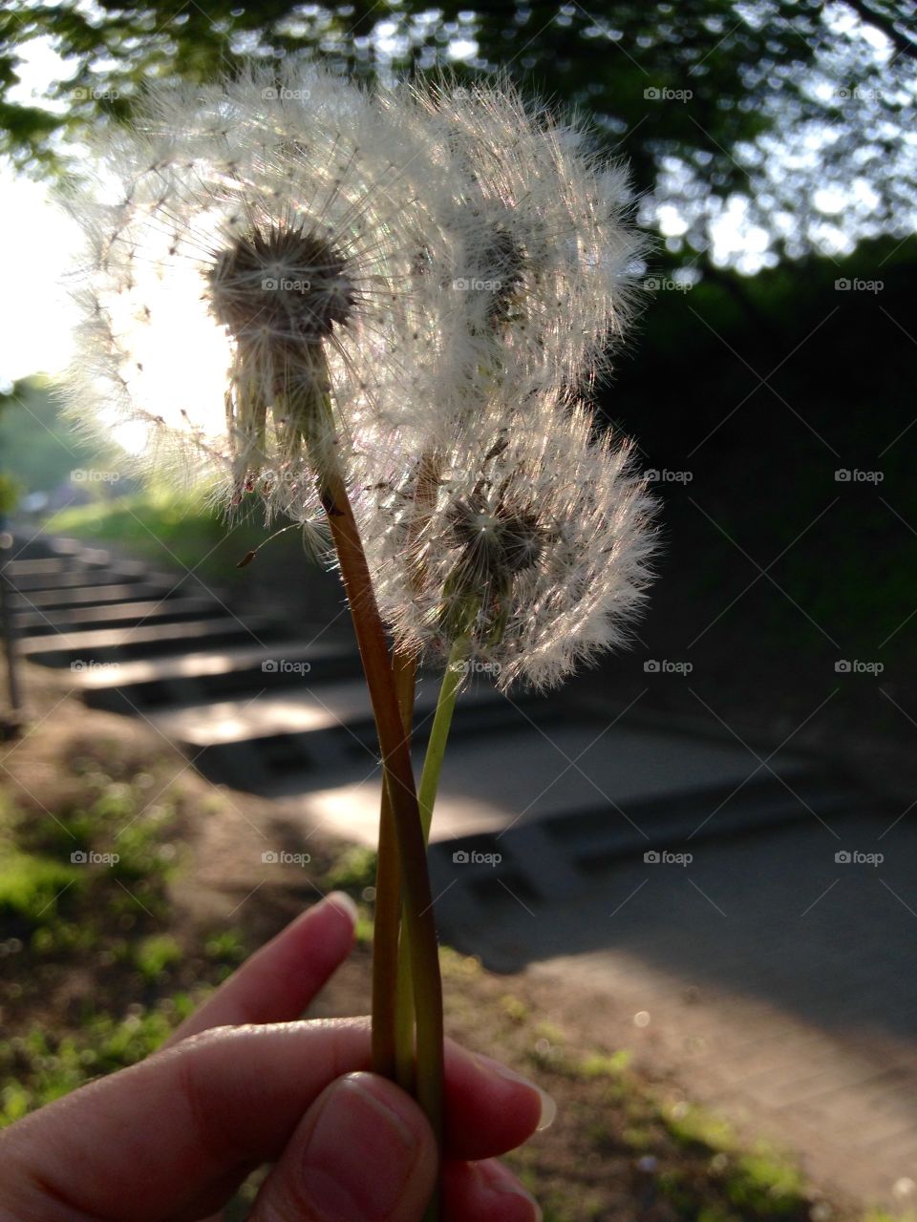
Find the depth of the white dandelion puff at (x=243, y=282). No need to be exact. Use a full sentence.
The white dandelion puff at (x=243, y=282) has a depth from the camera of 14 cm.
Is the dandelion stem at (x=424, y=807) less than 40 cm from the camera?
yep
Looking at this photo, what's the depth of the surface at (x=379, y=176)? No need to be exact. Use a full sentence.
The picture puts the surface at (x=379, y=176) at a depth of 15 cm.
How far off is the green stem at (x=395, y=786) from whoever took this picture? No need to be exact. Use a full sentence.
Along the camera's viewing axis, the green stem at (x=395, y=786) is 14 cm out.
How far is it from the white dandelion puff at (x=243, y=282) over to the green stem at (x=395, y=786)? No need to be exact. Use a full sentence.
Taking depth into account, the white dandelion puff at (x=243, y=282) and the green stem at (x=395, y=786) are 6 cm apart.
Work out how far the surface at (x=379, y=176) is from the dandelion stem at (x=424, y=807). No need to be exact. Use a full sentence.
As the crow flies, the surface at (x=379, y=176) to the dandelion stem at (x=424, y=807) is 7 cm.
Depth to the surface at (x=251, y=274), please. No need to be exact. Use a full sentence.
The surface at (x=251, y=274) appears at a camera distance of 14 cm.
